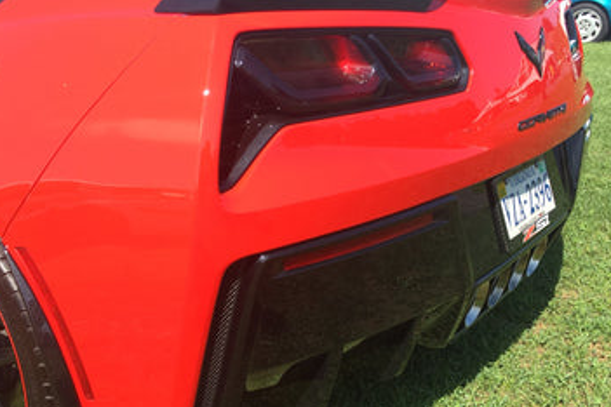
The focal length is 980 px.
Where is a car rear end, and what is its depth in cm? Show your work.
Position in the image: (267, 164)
Edges: (0, 232), (590, 91)
Size in the image = √((590 − 0)² + (232 − 91)²) = 607 px
True size ≈ 115.1 cm
Distance from the camera = focal length × true size ÷ size in the image = 980 × 115.1 ÷ 607 = 185.8 cm
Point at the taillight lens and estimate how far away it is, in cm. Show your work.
Position in the image: (326, 80)
Edges: (225, 112), (455, 46)
Size in the image = √((455 − 225)² + (112 − 46)²) = 239 px
True size ≈ 45.2 cm
Distance from the camera = focal length × true size ÷ size in the image = 980 × 45.2 ÷ 239 = 185.3 cm
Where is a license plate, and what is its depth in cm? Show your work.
Position in the image: (526, 200)
Edges: (516, 237), (538, 160)
Size in the image = √((538 − 516)² + (237 − 160)²) = 80 px
True size ≈ 18.6 cm
Distance from the camera = focal length × true size ÷ size in the image = 980 × 18.6 ÷ 80 = 227.8 cm
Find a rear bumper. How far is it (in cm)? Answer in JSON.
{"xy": [361, 298], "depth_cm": 191.8}
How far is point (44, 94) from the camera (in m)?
1.86
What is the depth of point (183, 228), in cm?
173.4
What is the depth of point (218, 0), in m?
1.76
